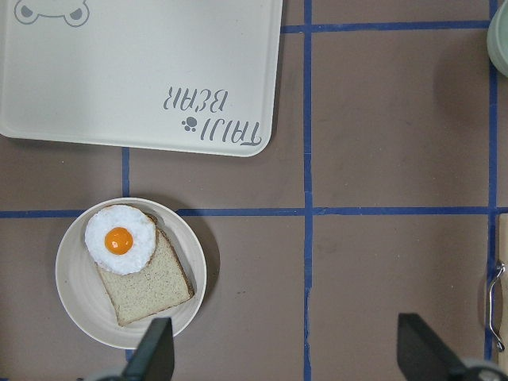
Question: How far must the end effector move forward until its tips are level with the bread, in mm? Return JSON.
Answer: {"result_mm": 311}

Question: How far does the TCP still need to travel forward to reach the level of the plate located at (83, 297), in mm? Return JSON.
Answer: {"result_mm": 322}

Question: How far should the hand move laterally to line up with the bread, in mm? Return JSON. Positive means left.
Answer: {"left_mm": 156}

Question: Does the plate located at (83, 297) lie on the left-hand or right-hand side of the gripper? Return JSON.
Answer: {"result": "left"}

